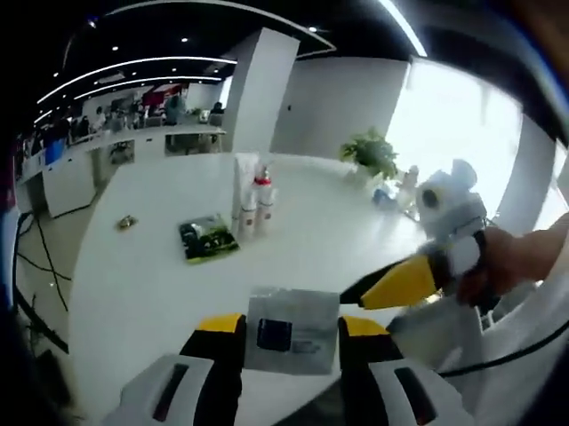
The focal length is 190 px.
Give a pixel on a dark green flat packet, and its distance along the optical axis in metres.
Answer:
(208,238), 0.388 metres

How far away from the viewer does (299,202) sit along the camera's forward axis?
65.4 cm

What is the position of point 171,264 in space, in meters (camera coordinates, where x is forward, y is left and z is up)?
(0.307, 0.237, -0.063)

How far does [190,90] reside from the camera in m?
3.911

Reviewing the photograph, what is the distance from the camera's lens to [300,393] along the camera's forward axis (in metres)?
0.182

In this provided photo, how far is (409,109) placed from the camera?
168.5 centimetres

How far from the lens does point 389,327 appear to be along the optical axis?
0.973 feet

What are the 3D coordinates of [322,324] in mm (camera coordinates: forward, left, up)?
(115, -20, -63)

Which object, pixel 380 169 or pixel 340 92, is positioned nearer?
pixel 380 169

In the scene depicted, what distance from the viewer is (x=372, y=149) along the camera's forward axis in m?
0.987

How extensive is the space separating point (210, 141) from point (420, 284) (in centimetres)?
335.7

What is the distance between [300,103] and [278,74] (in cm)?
90.3

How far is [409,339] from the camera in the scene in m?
0.256

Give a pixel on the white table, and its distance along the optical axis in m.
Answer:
[142,293], 0.235 m

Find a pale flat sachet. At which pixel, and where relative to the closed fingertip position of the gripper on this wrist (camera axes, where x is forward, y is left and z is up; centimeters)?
(292,330), offset (-1.2, -0.2, -1.5)

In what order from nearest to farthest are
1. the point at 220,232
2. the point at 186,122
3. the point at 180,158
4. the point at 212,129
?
1. the point at 220,232
2. the point at 180,158
3. the point at 212,129
4. the point at 186,122

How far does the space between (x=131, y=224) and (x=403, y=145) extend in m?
2.643

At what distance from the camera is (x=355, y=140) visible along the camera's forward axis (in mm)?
1039

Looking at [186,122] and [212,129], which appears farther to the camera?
[186,122]

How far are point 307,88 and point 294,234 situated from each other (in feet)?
11.120
